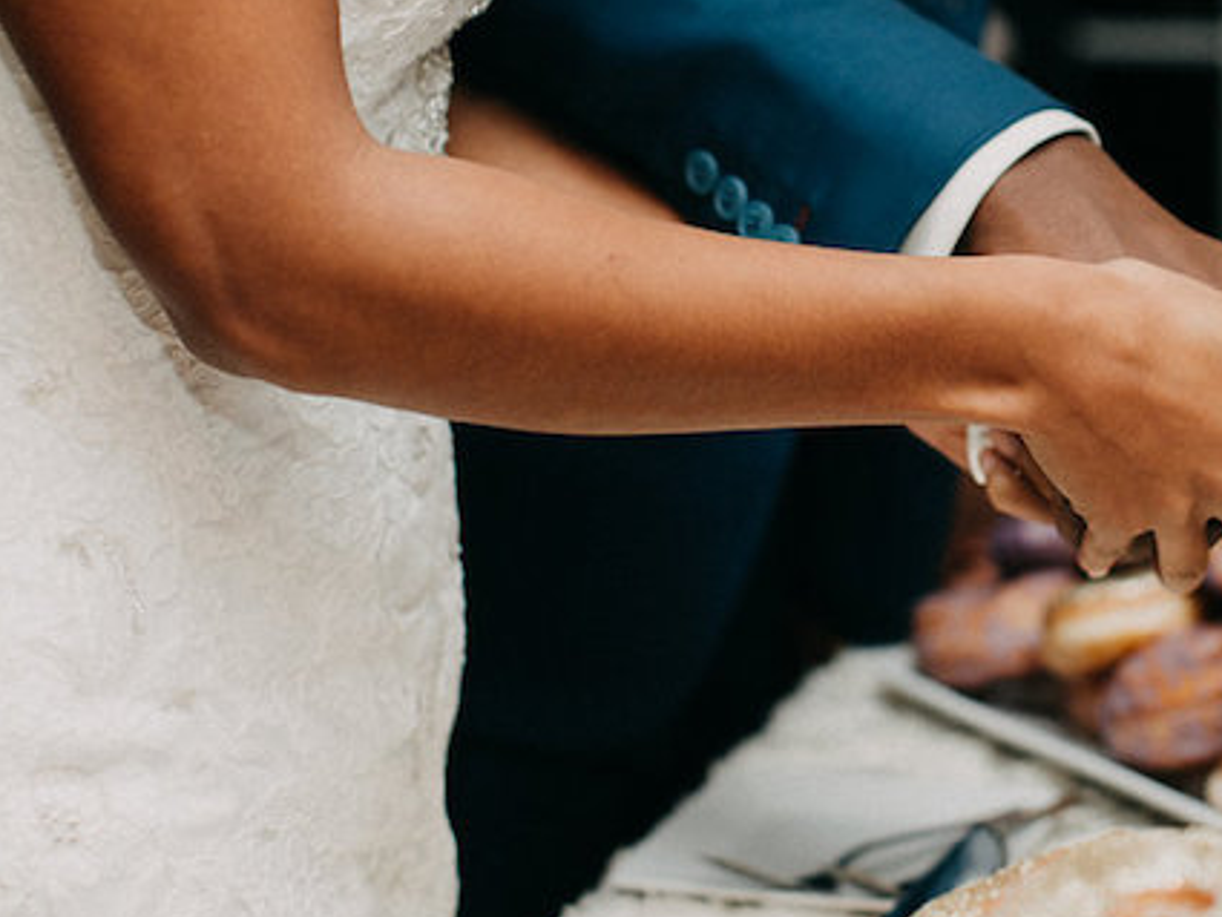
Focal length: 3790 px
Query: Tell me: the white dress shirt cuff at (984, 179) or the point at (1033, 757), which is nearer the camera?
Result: The white dress shirt cuff at (984, 179).
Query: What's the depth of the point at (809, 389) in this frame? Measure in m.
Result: 1.205 m.
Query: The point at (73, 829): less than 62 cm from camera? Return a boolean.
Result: False
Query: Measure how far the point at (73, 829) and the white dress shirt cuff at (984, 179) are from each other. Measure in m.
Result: 0.387 m.
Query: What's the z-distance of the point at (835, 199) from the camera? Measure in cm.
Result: 138.3 cm.
